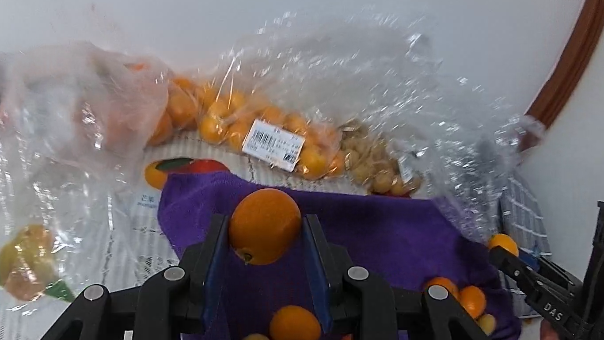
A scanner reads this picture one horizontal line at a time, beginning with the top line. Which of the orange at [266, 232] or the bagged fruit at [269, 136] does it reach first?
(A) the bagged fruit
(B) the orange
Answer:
(A)
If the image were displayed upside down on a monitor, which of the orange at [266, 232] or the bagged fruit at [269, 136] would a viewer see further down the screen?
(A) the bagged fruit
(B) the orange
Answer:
(A)
